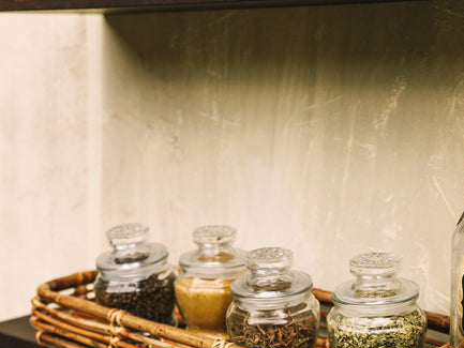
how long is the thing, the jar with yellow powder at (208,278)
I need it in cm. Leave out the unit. 9.8
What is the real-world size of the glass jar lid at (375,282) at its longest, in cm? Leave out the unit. 6.5
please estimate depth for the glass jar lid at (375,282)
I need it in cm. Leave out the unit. 81.8
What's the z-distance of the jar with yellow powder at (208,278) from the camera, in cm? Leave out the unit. 91.5
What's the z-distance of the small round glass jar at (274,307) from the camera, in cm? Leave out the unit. 83.8
